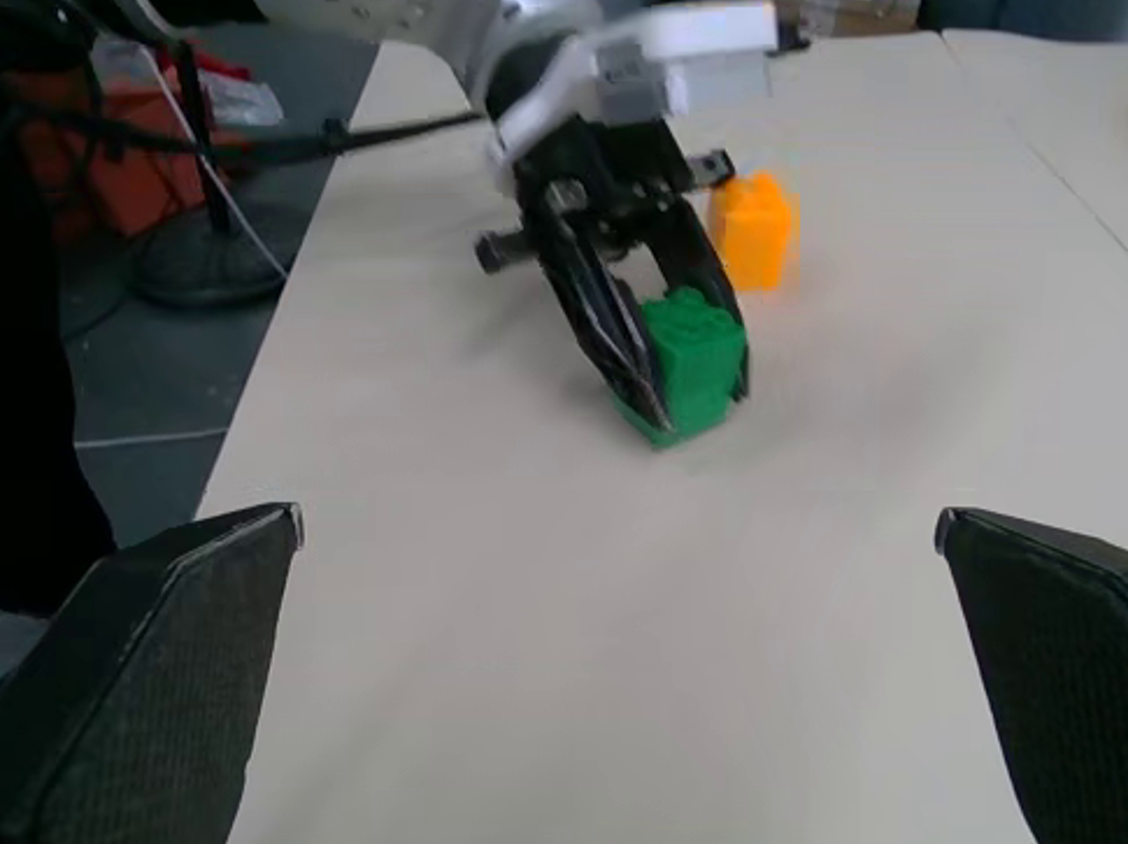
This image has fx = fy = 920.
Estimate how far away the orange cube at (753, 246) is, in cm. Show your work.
Actual span ~ 4.9 cm
Endpoints: (753, 173), (753, 291)
Apparent span = 291 - 173 = 118 px
Depth = focal length * actual span / apparent span = 920 * 4.9 / 118 = 38.2 cm
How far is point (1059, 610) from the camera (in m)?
0.078
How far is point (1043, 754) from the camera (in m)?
0.081
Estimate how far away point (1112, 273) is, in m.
0.421
